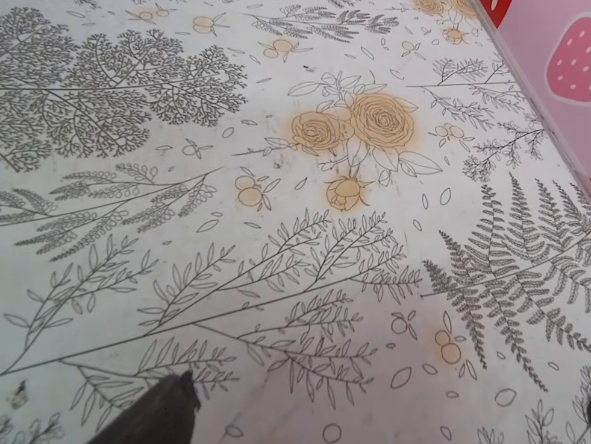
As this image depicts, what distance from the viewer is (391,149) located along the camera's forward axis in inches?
8.92

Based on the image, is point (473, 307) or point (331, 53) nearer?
point (473, 307)

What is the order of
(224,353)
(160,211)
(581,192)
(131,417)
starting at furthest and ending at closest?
(581,192), (160,211), (224,353), (131,417)

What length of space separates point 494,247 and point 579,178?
109mm

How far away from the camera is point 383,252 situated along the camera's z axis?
0.634 ft

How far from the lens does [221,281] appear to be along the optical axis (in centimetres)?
18.0

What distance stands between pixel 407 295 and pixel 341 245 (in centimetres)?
3.7

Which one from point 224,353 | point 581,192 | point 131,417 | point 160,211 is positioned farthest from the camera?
point 581,192

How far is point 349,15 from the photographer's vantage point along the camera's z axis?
0.288 metres

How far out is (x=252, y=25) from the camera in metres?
0.265

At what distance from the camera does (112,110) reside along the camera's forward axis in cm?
21.7

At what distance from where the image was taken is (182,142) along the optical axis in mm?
213

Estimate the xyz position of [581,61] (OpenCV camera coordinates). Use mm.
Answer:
(232, -121, 278)

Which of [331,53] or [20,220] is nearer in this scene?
[20,220]

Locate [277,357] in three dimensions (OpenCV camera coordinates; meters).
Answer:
(-0.005, 0.047, 0.167)

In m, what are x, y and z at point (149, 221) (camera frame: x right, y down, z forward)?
(-0.058, -0.002, 0.190)

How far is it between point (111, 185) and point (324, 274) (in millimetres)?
98

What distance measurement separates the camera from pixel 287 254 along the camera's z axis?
0.188 metres

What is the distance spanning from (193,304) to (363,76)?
164mm

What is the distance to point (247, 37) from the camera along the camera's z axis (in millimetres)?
259

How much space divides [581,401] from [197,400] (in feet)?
0.519

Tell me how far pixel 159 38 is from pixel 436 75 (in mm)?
177

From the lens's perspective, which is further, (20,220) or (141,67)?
(141,67)
